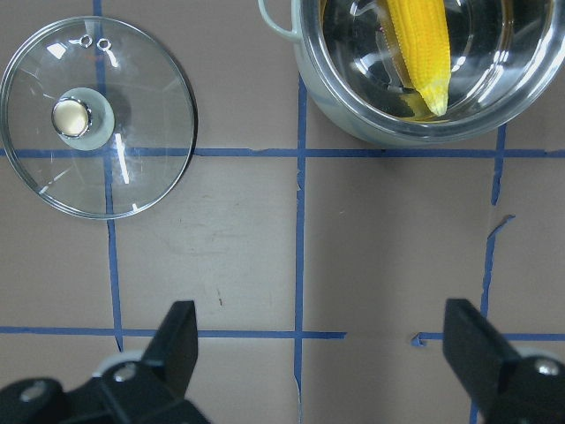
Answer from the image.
**Lateral offset, tool tip to the pot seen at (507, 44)? No need to be exact.**
right: 197 millimeters

**Tool tip moves 400 millimeters along its heading. Still short of the pot afterwards? Yes or no?**
no

